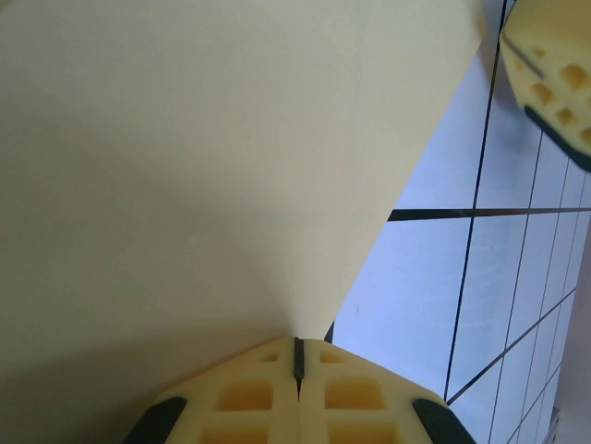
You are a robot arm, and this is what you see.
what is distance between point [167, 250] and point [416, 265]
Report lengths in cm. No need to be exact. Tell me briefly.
I'd say 10 cm.

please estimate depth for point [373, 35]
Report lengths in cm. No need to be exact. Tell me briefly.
That's 10 cm.

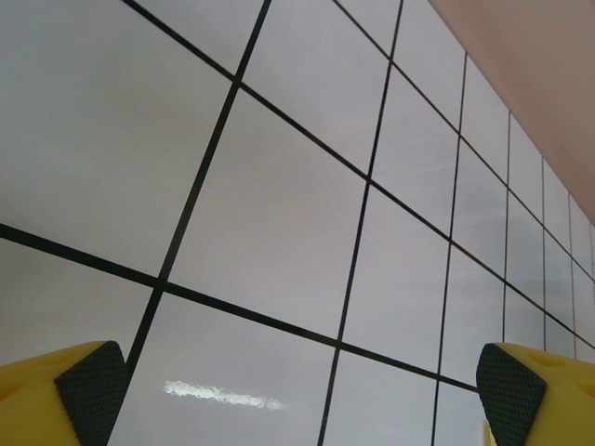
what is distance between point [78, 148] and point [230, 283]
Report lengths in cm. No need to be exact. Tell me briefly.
I'd say 8 cm.

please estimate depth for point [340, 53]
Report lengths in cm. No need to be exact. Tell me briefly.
That's 23 cm.

